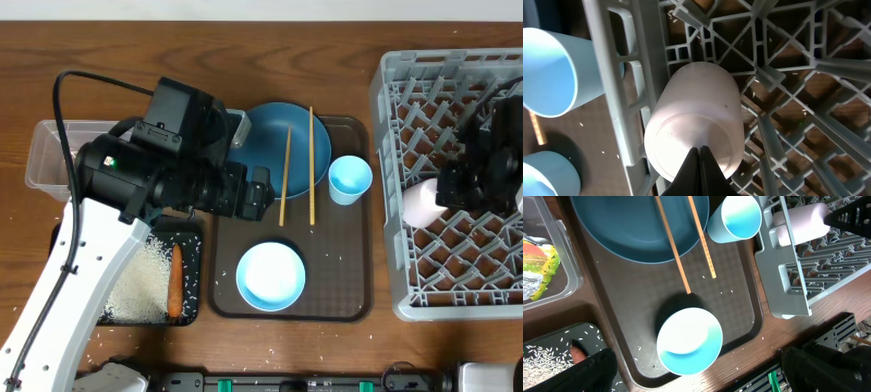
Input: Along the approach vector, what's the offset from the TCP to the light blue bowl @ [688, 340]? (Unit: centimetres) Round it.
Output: Around 20 centimeters.
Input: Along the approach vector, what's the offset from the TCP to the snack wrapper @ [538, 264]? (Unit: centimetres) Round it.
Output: Around 15 centimeters.
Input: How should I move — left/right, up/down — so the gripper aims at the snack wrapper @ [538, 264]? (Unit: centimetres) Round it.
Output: 21 centimeters to the left; 1 centimeter up.
